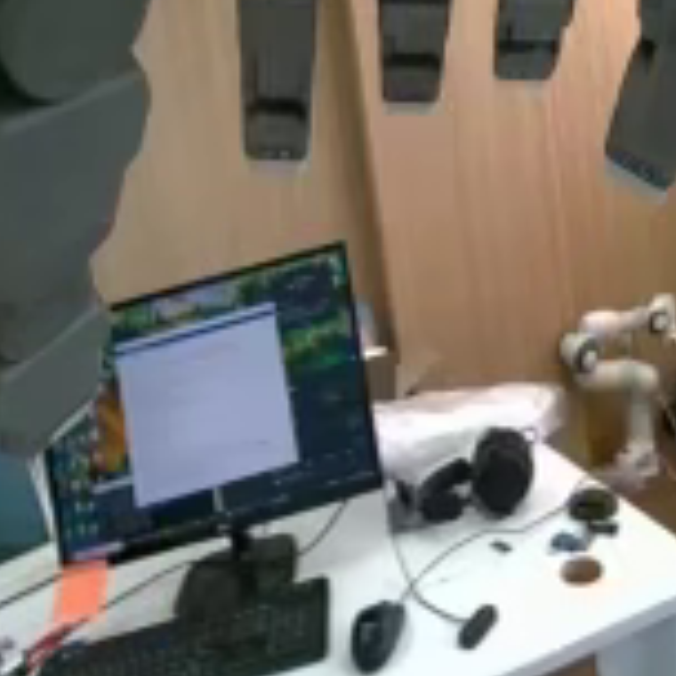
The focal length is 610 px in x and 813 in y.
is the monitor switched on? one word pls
Yes
Depth reading at the mouse near [380, 633], in cm? Reply in plain English.
I'd say 81.0 centimeters.
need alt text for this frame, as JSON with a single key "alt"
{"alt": "Tilted view of a white desk with a computer and headphones, gripper fingers in the foreground and a white robot arm by a wooden wall"}
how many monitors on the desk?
just one
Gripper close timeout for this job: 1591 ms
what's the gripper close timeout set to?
1591 ms
